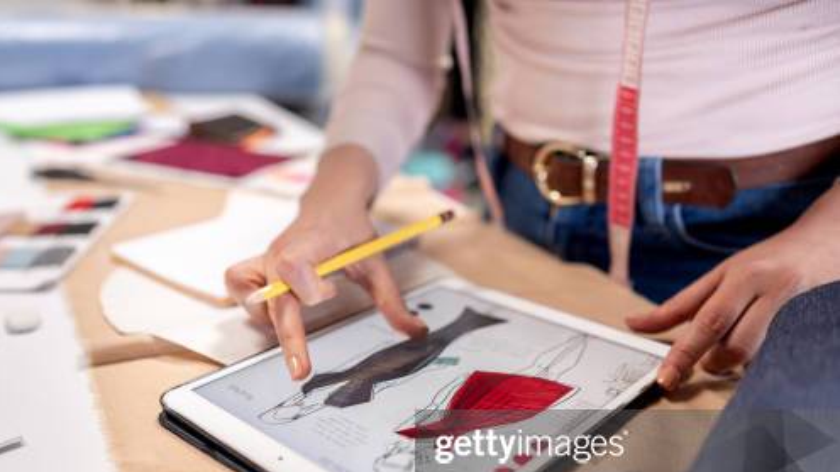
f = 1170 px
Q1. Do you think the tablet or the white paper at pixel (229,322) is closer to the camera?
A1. tablet

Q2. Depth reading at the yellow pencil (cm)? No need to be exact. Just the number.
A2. 75

